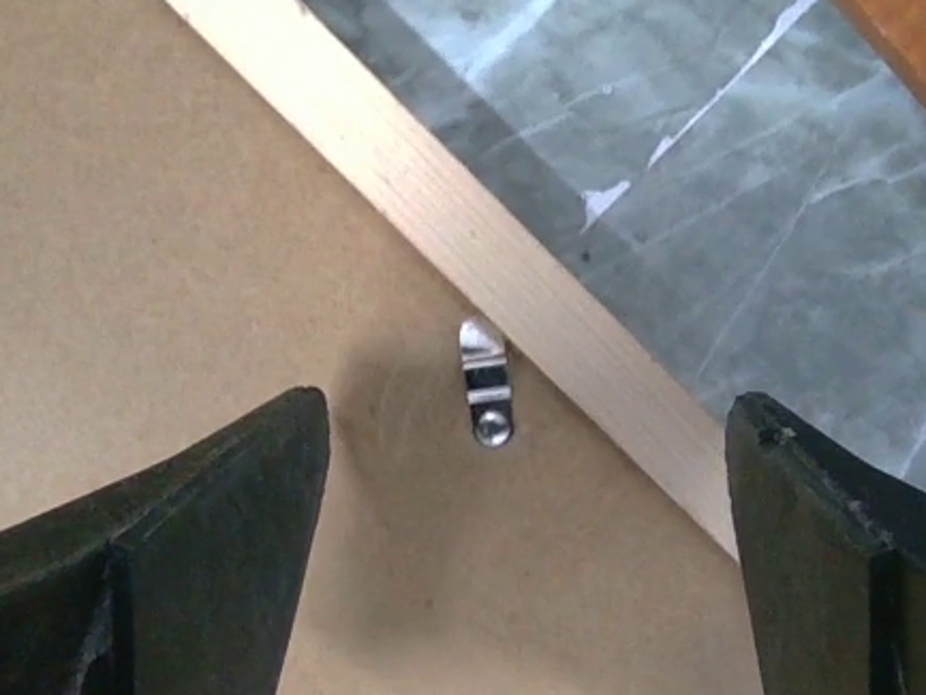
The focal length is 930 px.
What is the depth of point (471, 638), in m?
0.166
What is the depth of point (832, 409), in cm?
17.8
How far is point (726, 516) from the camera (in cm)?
16.0
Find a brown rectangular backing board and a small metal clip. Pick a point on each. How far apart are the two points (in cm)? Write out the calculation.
Brown rectangular backing board: pixel (50, 251), depth ≈ 15.3 cm
Small metal clip: pixel (480, 341), depth ≈ 15.9 cm
Gap in the image plane ≈ 7.2 cm
Depth gap = 15.9 - 15.3 = 0.6 cm
Total distance = √(gap in the image plane² + depth gap²) = √(7.2² + 0.6²) = 7.2 cm
